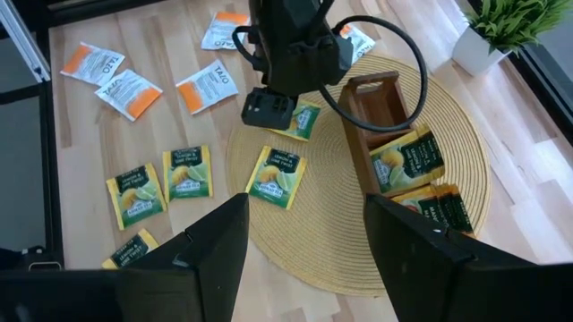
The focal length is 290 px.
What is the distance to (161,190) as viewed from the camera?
0.400 m

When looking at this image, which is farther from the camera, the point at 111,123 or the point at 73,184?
the point at 111,123

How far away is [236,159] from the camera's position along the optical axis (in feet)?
1.368

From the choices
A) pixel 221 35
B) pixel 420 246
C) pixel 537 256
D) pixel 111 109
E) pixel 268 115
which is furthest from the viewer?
pixel 221 35

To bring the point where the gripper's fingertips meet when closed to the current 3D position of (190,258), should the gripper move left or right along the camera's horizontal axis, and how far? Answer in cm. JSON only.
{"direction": "left", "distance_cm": 3.0}

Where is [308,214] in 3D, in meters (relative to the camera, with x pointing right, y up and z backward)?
(0.031, -0.075, -0.389)

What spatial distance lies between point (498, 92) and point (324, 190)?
1.062 ft

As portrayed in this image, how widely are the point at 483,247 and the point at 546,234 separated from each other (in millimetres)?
441

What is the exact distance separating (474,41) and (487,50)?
21 mm

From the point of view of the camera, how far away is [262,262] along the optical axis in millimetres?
370

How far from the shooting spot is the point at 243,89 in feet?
1.495

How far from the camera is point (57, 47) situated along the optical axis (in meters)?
0.483

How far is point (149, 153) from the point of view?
420 millimetres

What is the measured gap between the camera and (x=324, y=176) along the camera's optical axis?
40.8cm

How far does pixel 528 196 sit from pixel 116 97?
61.6 cm

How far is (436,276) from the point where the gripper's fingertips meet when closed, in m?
0.049

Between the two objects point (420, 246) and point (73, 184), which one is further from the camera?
point (73, 184)

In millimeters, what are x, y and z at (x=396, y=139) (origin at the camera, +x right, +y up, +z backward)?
(143, 23, -376)

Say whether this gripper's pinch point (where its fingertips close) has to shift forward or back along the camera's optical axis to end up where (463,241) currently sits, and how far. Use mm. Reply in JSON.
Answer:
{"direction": "back", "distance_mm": 38}

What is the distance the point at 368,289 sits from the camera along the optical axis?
357 millimetres

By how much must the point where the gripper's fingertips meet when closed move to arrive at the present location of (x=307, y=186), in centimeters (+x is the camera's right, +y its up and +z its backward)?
(2.0, -2.1, -29.4)

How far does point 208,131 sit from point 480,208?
396mm

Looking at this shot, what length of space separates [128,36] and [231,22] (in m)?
0.177

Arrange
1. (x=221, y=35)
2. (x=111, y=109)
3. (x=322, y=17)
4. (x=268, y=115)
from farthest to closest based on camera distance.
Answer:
(x=221, y=35) → (x=111, y=109) → (x=268, y=115) → (x=322, y=17)

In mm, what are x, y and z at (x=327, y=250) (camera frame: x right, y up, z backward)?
(54, -119, -374)

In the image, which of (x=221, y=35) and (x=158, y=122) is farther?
(x=221, y=35)

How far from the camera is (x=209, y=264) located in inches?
2.52
